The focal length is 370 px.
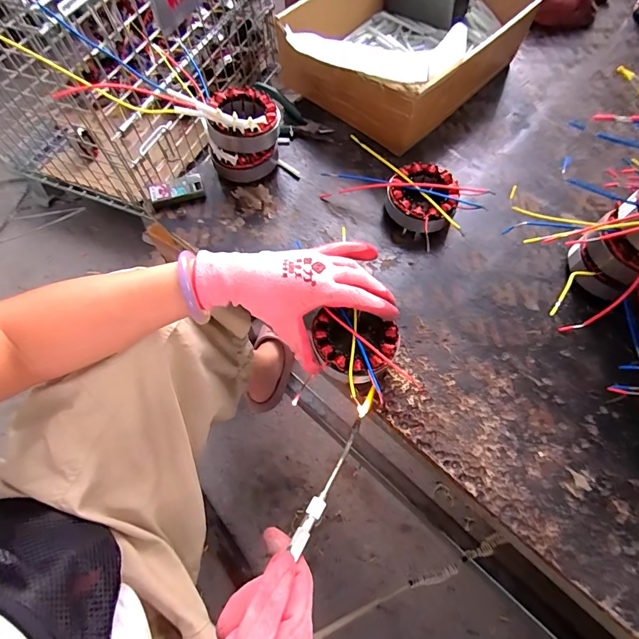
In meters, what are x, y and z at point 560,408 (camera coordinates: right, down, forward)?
(0.240, 0.089, 0.374)

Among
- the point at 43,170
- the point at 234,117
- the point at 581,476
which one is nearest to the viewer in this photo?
the point at 581,476

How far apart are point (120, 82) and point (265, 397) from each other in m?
0.767

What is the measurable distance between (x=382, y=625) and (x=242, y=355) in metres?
0.623

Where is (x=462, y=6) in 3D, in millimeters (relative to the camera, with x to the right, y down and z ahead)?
(220, -484, 579)

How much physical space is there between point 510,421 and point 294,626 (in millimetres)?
259

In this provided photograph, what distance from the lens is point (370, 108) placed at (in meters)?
0.496

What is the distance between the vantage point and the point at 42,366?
0.319 metres

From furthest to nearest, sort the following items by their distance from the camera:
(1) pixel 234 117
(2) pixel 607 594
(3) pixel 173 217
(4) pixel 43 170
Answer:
(4) pixel 43 170, (3) pixel 173 217, (1) pixel 234 117, (2) pixel 607 594

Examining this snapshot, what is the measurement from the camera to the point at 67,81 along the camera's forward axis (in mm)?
908

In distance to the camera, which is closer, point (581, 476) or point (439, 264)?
point (581, 476)

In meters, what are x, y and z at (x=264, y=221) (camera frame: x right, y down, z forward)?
(-0.069, -0.124, 0.472)

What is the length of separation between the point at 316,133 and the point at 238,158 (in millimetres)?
138

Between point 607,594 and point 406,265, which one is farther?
point 406,265

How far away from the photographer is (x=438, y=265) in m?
0.448

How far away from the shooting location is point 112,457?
37.3 cm

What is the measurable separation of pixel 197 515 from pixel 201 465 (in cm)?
46.3

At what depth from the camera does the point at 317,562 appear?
785mm

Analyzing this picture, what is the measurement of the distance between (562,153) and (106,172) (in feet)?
3.482

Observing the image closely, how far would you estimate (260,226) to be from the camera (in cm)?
46.8

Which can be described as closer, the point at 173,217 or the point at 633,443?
the point at 633,443

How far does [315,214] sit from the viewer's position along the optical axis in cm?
47.4

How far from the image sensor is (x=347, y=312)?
0.382 metres
